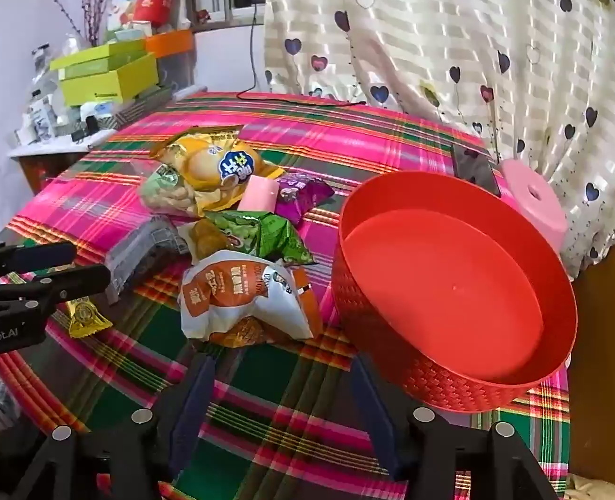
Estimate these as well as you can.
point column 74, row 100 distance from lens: 537 millimetres.
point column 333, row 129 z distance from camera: 478 millimetres.
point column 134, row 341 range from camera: 180 millimetres.
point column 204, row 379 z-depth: 90 millimetres.
